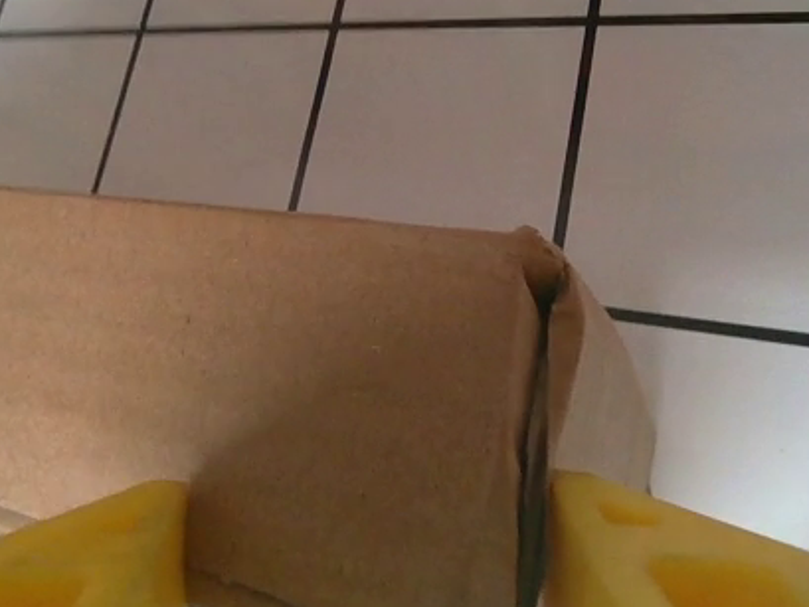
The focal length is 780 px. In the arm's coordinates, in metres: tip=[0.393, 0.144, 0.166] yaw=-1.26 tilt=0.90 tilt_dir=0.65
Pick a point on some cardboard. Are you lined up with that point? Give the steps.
Cardboard: pixel (362, 390)
Spot straight below the gripper: (364, 523)
Error right in the image ≈ 0.005 m
Error up in the image ≈ 0.013 m
Image right, in the arm's axes = (cos(yaw), sin(yaw)) = (cos(-1.26), sin(-1.26)) = (0.306, -0.952)
Image up, in the arm's axes = (-sin(yaw), cos(yaw)) = (0.952, 0.306)
Move = error right × image right + error up × image up = 0.005 × (0.306, -0.952) + 0.013 × (0.952, 0.306) = (0.014, -0.001) m
Target = tip + move = (0.393, 0.144) + (0.014, -0.001) = (0.407, 0.143) m
Distance to move = √(0.014² + (-0.001)²) = 0.014 m
Lined up (within 0.02 m)? 0.014 < 0.02, so yes
